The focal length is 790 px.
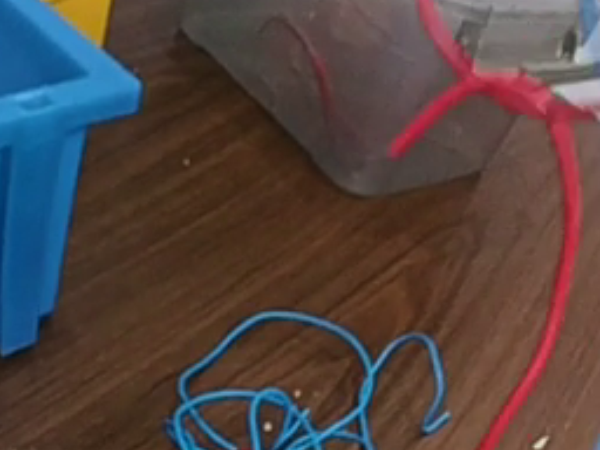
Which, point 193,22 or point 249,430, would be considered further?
point 193,22

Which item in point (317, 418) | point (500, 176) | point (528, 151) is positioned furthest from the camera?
point (528, 151)

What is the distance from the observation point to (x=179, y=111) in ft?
1.443

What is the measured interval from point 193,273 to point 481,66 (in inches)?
6.52

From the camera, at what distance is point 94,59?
0.244 meters

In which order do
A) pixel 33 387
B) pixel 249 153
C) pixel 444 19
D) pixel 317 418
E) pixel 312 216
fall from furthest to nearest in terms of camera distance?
pixel 249 153 > pixel 312 216 > pixel 444 19 > pixel 317 418 > pixel 33 387

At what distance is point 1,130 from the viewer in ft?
0.679

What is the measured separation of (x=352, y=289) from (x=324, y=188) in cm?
7.5

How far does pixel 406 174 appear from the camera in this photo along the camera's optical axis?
43.0cm

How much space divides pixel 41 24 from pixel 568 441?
0.919 ft

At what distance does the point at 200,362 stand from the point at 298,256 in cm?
8.8

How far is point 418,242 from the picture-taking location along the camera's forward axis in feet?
1.359

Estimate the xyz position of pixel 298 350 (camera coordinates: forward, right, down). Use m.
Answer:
(0.329, 0.000, 0.053)

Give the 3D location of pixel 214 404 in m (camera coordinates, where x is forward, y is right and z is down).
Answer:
(0.295, -0.032, 0.069)

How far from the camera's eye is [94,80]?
234mm

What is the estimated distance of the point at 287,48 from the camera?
1.405 feet

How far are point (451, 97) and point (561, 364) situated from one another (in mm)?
144

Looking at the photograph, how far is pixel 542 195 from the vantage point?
1.618 feet

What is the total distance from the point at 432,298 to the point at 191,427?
0.150m

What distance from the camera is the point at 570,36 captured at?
0.396 metres

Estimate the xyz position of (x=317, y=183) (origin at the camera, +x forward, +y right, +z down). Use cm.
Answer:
(42.5, 0.9, -2.2)

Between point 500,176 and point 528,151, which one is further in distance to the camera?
point 528,151

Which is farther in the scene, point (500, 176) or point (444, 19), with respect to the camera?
point (500, 176)
